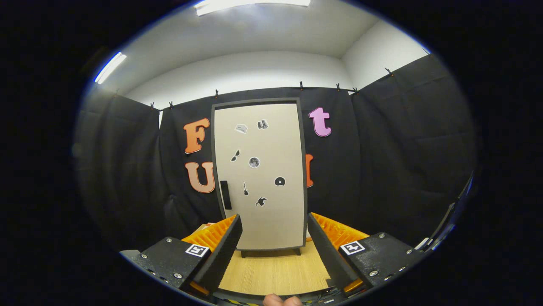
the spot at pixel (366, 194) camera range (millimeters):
1082
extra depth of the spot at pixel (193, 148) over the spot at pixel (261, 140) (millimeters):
549
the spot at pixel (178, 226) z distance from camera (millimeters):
904
